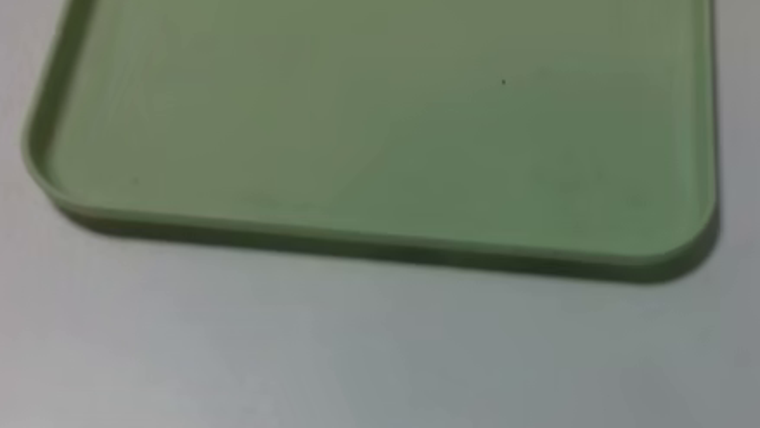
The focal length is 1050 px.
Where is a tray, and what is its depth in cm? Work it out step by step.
Pixel: (376, 97)
Endpoints: (37, 103), (715, 103)
Size in the image = 715 - 37 = 678 px
True size ≈ 27.3 cm
Depth = focal length × true size / size in the image = 1050 × 27.3 / 678 = 42.3 cm
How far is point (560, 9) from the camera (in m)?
0.467
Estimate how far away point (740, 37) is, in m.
0.471
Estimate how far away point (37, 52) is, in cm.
43.8
